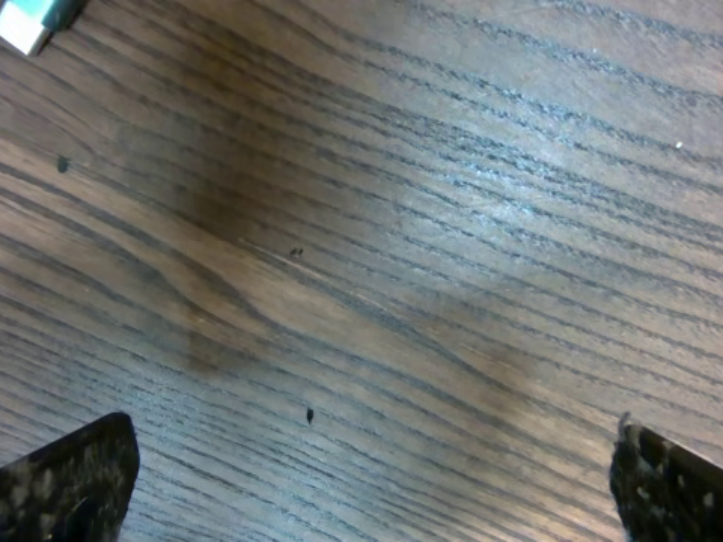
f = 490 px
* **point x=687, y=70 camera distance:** 107 mm
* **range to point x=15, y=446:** 119 mm
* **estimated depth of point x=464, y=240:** 113 mm
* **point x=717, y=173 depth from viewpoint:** 113 mm
